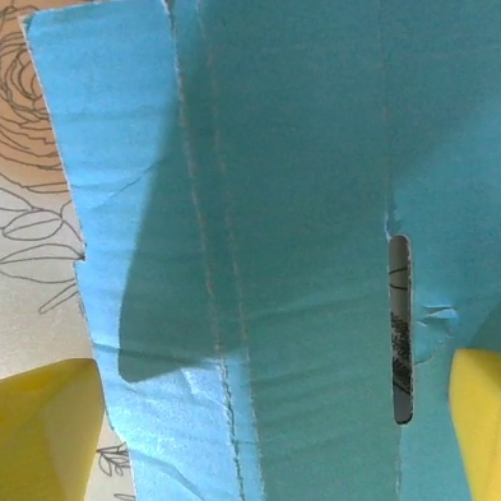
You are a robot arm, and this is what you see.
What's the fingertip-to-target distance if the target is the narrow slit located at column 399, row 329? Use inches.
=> 1.0 inches
